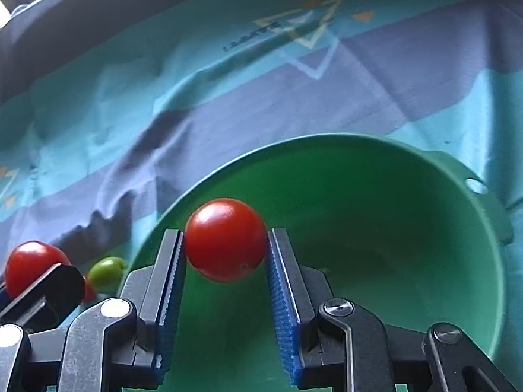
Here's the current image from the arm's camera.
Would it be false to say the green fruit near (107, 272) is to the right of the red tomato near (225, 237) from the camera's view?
yes
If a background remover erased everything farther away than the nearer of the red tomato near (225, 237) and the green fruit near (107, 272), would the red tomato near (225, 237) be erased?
no
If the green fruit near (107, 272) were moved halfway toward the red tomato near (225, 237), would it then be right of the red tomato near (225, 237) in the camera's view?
no
